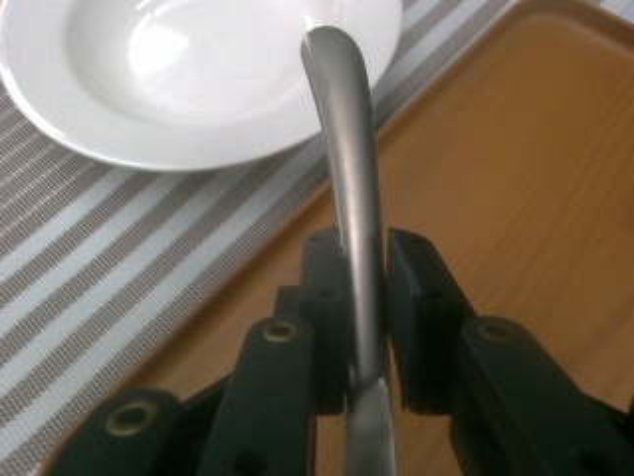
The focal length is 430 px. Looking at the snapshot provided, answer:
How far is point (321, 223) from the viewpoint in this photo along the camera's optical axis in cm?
20.7

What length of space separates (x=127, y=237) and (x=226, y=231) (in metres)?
0.05

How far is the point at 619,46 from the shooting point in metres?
0.25

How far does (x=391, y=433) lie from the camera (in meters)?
0.09

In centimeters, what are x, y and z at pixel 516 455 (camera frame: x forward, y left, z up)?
(5.2, -2.5, -2.7)

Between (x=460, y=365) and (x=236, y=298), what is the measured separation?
0.444 ft

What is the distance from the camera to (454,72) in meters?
0.24

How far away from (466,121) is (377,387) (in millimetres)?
182

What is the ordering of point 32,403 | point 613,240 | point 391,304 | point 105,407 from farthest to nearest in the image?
point 613,240 > point 32,403 > point 391,304 > point 105,407

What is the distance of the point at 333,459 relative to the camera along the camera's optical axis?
0.17 meters

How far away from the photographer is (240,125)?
20.7cm

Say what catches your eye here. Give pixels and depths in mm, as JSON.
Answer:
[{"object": "metal utensil handle", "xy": [353, 167], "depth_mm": 98}]

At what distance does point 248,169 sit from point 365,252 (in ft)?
0.47

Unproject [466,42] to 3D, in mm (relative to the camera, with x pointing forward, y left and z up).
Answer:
(257, -90, 118)

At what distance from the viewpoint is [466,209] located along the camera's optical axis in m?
0.21

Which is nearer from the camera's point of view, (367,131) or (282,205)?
(367,131)

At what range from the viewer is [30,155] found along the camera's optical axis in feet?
0.76

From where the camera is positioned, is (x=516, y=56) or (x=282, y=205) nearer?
(x=282, y=205)
